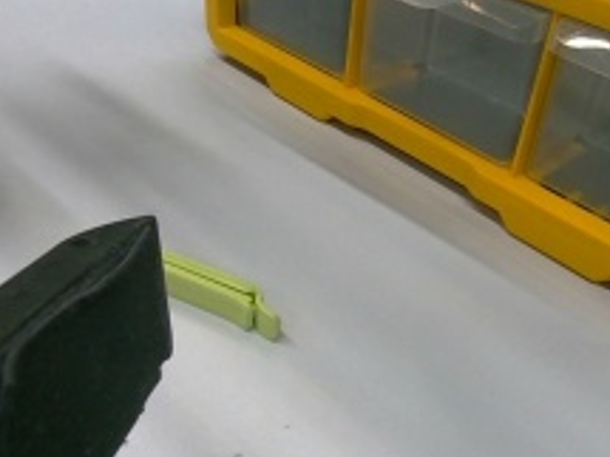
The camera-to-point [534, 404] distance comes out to 8 inches.
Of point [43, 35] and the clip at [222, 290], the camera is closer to the clip at [222, 290].
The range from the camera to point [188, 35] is 19 inches.
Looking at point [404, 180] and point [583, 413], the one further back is point [404, 180].
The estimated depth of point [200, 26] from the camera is 20 inches.
